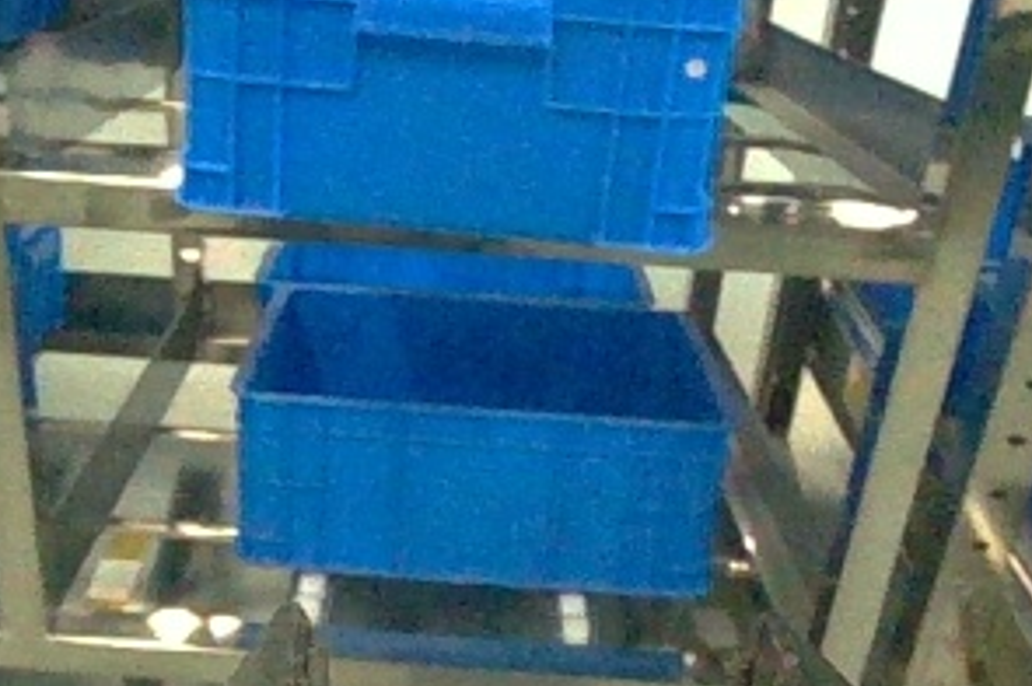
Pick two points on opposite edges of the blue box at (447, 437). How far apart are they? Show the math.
Physical span ≈ 39.8 cm
Endpoints: (243, 423), (725, 458)
Span in pixels = √((725 - 243)² + (458 - 423)²) = 483 px
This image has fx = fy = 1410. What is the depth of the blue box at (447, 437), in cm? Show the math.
Distance from the camera = focal length · physical span / span in pixels = 1410 · 39.8 / 483 = 116.2 cm
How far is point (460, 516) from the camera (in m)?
1.192
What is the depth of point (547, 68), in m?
0.770
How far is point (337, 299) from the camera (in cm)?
143.6
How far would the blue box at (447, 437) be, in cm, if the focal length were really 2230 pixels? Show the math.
Distance from the camera = focal length · physical span / span in pixels = 2230 · 39.8 / 483 = 183.8 cm
